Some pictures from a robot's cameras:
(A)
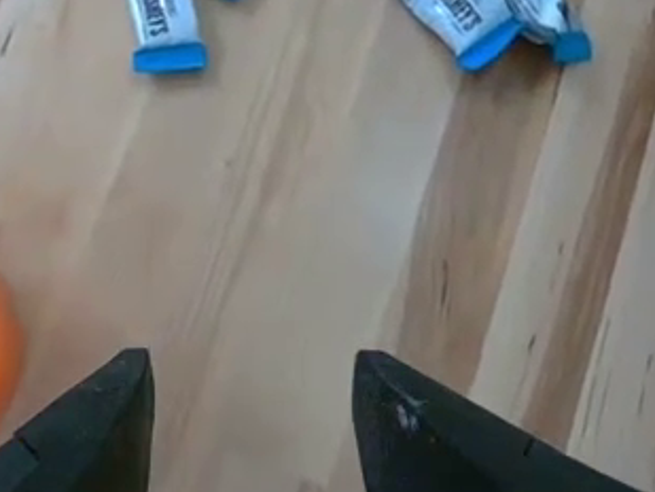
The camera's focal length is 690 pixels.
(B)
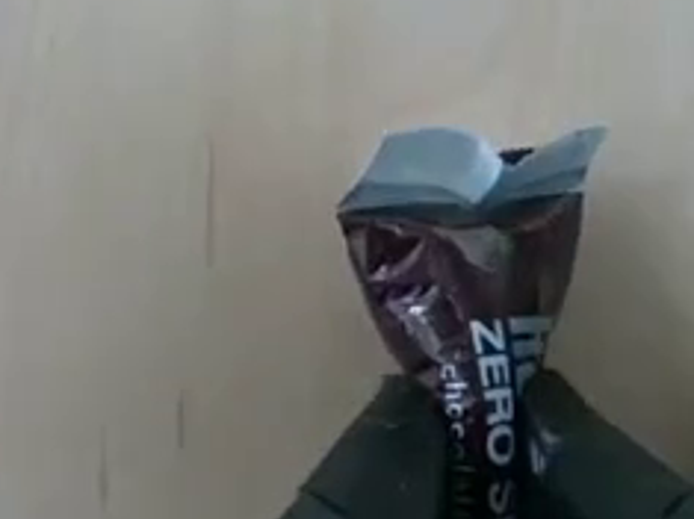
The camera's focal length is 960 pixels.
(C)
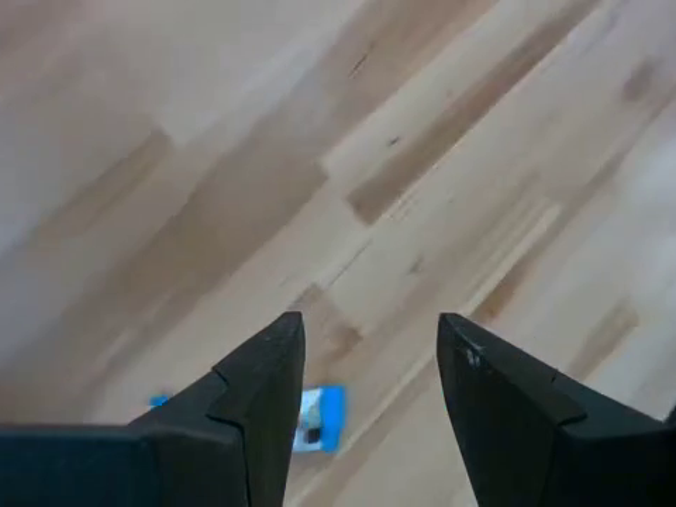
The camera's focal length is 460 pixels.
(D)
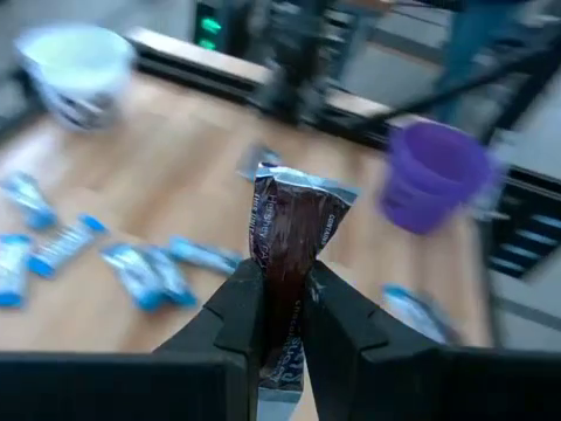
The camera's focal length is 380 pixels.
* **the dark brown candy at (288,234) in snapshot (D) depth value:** 97 millimeters
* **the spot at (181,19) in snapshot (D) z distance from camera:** 3072 millimeters
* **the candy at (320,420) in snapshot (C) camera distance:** 233 millimeters
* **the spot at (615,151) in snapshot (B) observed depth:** 100 millimeters
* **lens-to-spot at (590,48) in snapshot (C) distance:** 291 millimeters
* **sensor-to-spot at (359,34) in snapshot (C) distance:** 224 millimeters
